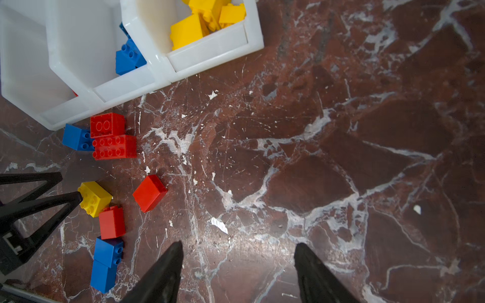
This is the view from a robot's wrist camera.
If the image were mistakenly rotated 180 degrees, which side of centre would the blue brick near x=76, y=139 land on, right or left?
Right
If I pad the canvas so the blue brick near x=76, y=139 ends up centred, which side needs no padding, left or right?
Right
